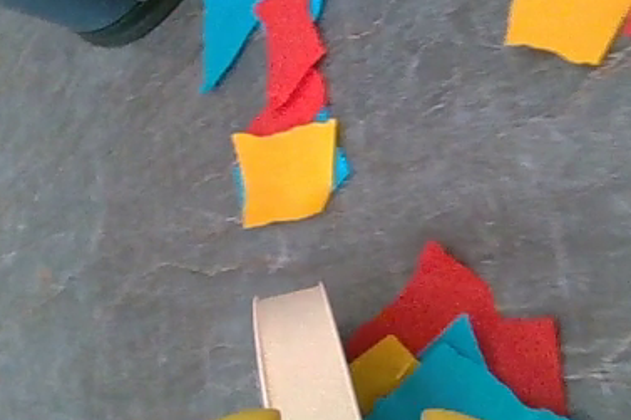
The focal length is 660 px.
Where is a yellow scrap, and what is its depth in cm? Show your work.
Position in the image: (287, 171)
Edge pixels: (284, 130), (296, 220)
Apparent span = √((296 - 284)² + (220 - 130)²) = 91 px
Actual span ≈ 3.7 cm
Depth = focal length · actual span / apparent span = 660 · 3.7 / 91 = 26.8 cm
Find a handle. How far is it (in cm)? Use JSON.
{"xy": [313, 412], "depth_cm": 16.0}
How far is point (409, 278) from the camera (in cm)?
21.3
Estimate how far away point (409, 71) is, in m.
0.223
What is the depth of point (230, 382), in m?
0.270
